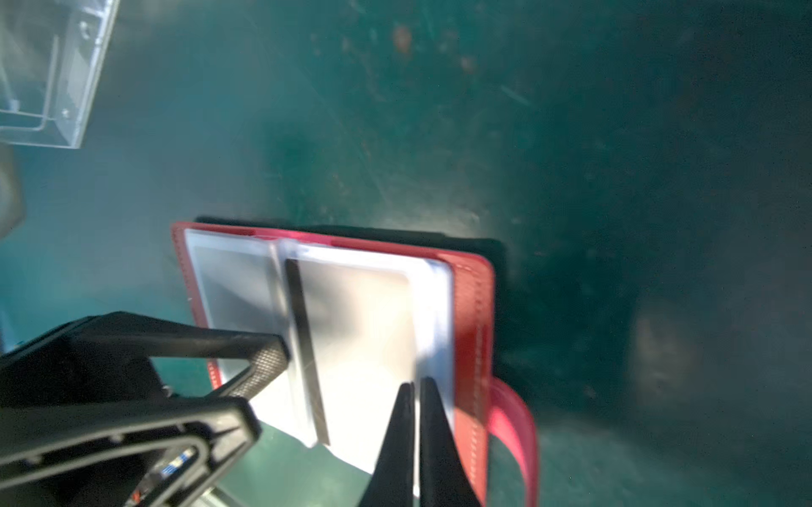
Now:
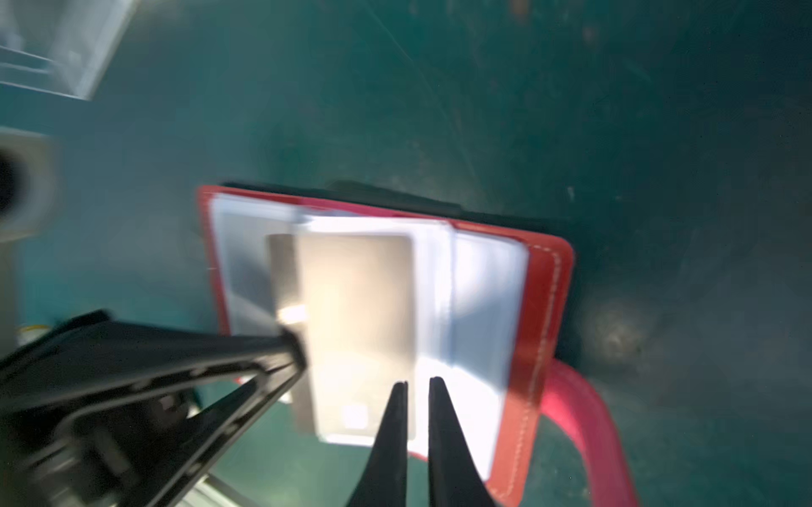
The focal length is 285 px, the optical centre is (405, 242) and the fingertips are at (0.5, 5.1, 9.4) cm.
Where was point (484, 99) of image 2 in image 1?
[386, 131]
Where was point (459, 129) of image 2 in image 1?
[369, 160]
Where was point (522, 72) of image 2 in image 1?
[414, 103]
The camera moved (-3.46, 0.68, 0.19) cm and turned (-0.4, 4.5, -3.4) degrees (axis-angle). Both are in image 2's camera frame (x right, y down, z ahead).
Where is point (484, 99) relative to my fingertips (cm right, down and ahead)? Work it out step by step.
In image 1: (386, 131)
Lens distortion: small
Corrected for the turn = (386, 131) rotated by (0.4, -4.5, 3.4) degrees = (370, 126)
Shift in x = 370 - 484 = -114 px
Pixels from centre = 370 - 405 = -35 px
Depth = (focal length * move right - pixels from centre * move ahead) / shift = (285 * (-3.46) - (-35) * 0.19) / (-114) = (-986.1 - (-6.65)) / (-114) = -979.45 / (-114) = 8.6 cm
Right of the camera ~ 2.4 cm
Down from the camera ~ -4.0 cm
Offset = (right, down, depth) - fingertips = (2.4, -4.0, 8.6) - (0.5, 5.1, 9.4) = (1.9, -9.1, -0.8) cm
If I closed now, would that point be between the fingertips? no
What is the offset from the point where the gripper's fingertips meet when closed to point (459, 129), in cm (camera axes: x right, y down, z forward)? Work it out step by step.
In image 1: (369, 160)
Lens distortion: small
Corrected for the turn = (369, 160) rotated by (0.4, -4.5, 3.4) degrees = (351, 154)
Shift in x = 351 - 459 = -108 px
Pixels from centre = 351 - 405 = -54 px
Depth = (focal length * move right - pixels from centre * move ahead) / shift = (285 * (-3.46) - (-54) * 0.19) / (-108) = (-986.1 - (-10.26)) / (-108) = -975.84 / (-108) = 9.0 cm
Right of the camera ~ 1.7 cm
Down from the camera ~ -3.3 cm
Offset = (right, down, depth) - fingertips = (1.7, -3.3, 9.0) - (0.5, 5.1, 9.4) = (1.2, -8.4, -0.4) cm
If I closed now, would that point be between the fingertips? no
